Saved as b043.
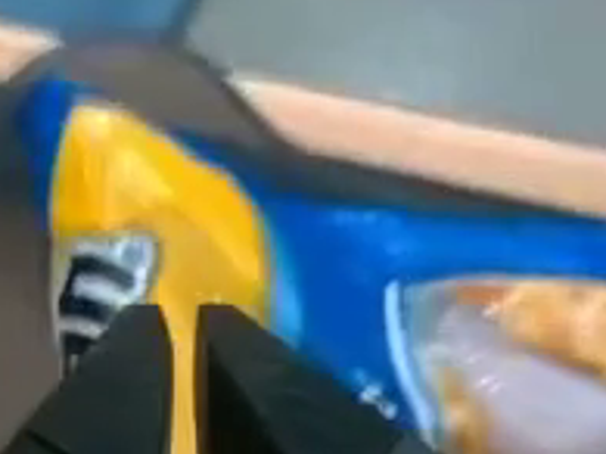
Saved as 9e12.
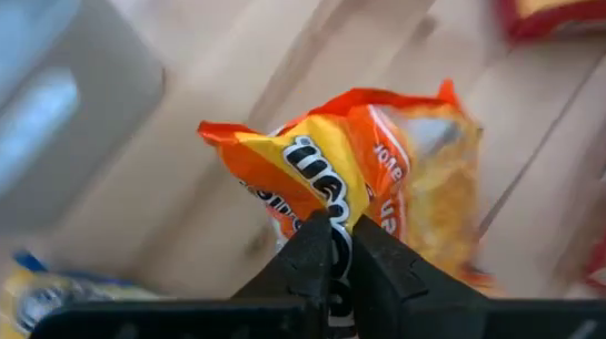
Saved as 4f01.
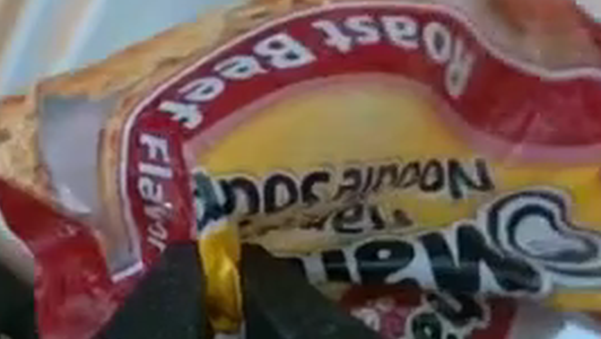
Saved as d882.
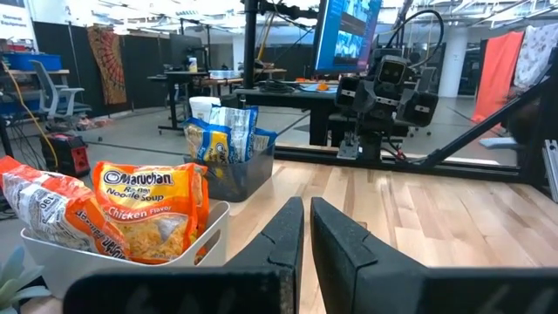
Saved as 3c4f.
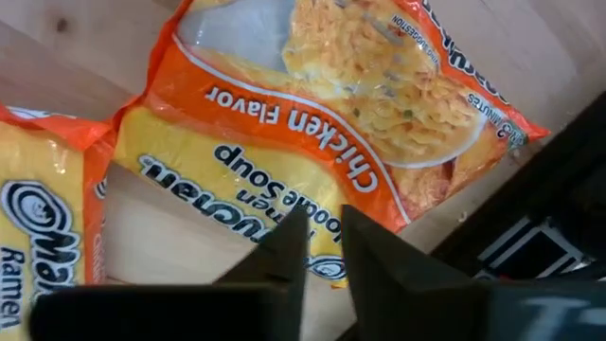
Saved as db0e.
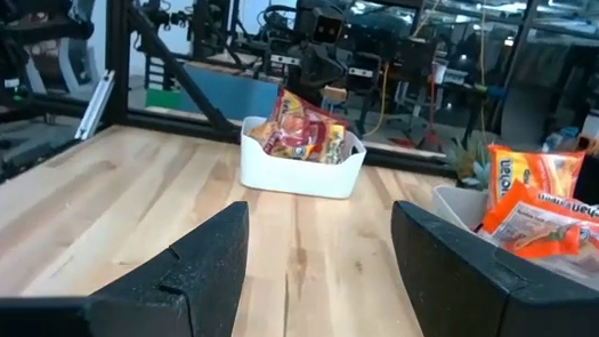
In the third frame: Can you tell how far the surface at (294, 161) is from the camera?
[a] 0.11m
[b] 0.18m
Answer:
a
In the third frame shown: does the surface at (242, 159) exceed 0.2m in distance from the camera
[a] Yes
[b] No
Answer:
b
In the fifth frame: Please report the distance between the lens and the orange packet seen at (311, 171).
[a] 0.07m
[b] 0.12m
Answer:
b
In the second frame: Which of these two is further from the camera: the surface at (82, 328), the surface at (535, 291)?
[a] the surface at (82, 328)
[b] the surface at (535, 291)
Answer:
b
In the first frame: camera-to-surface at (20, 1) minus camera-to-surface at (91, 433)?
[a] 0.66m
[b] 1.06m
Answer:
b
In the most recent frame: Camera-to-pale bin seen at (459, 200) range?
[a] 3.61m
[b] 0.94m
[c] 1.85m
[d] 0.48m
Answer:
d
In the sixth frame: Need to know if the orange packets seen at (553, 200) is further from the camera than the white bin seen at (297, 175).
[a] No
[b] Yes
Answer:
a
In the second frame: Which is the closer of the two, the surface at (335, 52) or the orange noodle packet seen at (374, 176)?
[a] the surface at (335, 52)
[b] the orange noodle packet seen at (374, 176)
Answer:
b
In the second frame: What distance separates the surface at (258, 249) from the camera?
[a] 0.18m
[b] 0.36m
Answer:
a
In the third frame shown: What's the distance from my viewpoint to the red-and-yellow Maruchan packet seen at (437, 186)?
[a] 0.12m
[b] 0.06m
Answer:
a
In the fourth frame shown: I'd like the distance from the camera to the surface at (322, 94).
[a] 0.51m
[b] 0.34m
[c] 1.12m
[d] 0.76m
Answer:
c
